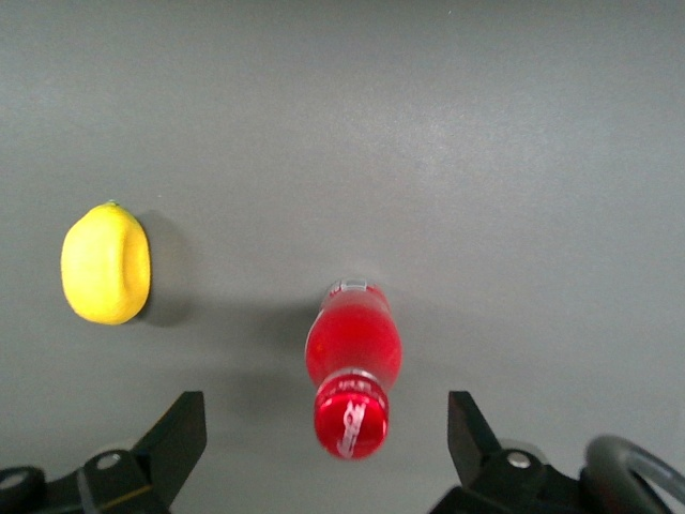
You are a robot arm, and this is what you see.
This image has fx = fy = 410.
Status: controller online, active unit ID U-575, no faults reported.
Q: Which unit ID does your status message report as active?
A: The active unit ID is U-575.
Q: How long would a straight line from the point at (21, 323) to the point at (381, 91) be, in cm? Round it. Leave out the unit.
A: 33
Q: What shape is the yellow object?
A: It is a rounded oval with a slightly dented side.
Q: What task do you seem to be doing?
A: Probably reaching to pick something up
Q: How far from the camera would you say the yellow lemon at (106, 266) is, in cm? Round it. Leave out the unit.
A: 27
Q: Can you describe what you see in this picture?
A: A yellow lemon-like fruit and a red bottle are on a plain grey surface, with two black gripper fingers at the bottom edge.
Q: Estimate the true distance between the coke bottle at (352, 352) and the yellow lemon at (106, 266). Use cm. Round it. Leave out the unit.
A: 19
Q: What depth would a depth sensor at the camera report for the point at (381, 91), in cm? Round it. Leave out the unit.
A: 30
